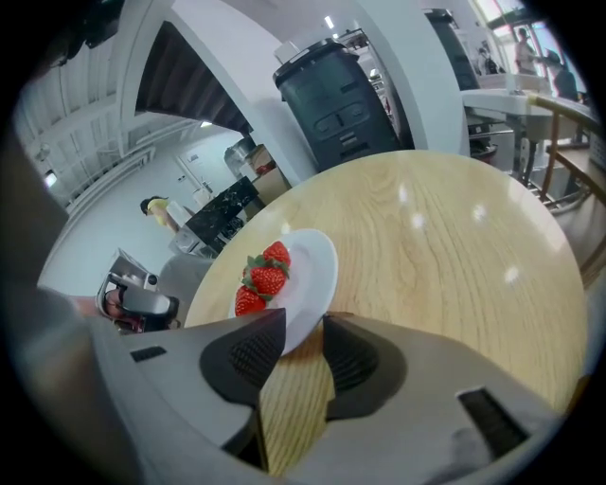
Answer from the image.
Of pixel x=241, y=199 and pixel x=204, y=134, the lower depth value goes to pixel x=241, y=199.
Judging by eye, pixel x=211, y=179 is 2907mm from the camera.
The range from the camera to pixel x=388, y=303 is 87mm.
Weighing pixel x=242, y=166 against pixel x=392, y=237 for camera distance, the nearer is pixel x=392, y=237.
Measured from the camera, pixel x=276, y=158 is 876mm away.
